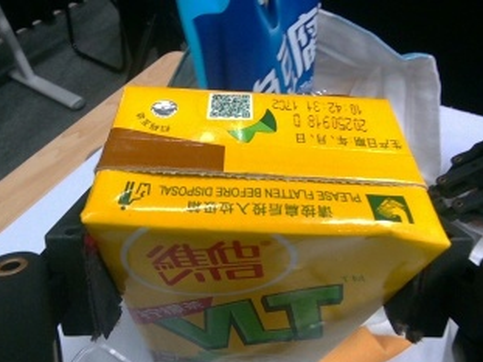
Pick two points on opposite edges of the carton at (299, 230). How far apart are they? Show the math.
True size ~ 7.0 cm
Edges: (81, 219), (448, 238)
Apparent size = sqrt((448 - 81)**2 + (238 - 219)**2) = 367 px
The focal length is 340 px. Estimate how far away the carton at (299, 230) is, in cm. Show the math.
Depth = focal length * true size / apparent size = 340 * 7.0 / 367 = 6.5 cm
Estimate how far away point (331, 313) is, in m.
0.088
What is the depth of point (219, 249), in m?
0.068
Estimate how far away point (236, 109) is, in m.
0.083
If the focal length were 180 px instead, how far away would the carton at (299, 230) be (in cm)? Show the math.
Depth = focal length * true size / apparent size = 180 * 7.0 / 367 = 3.4 cm
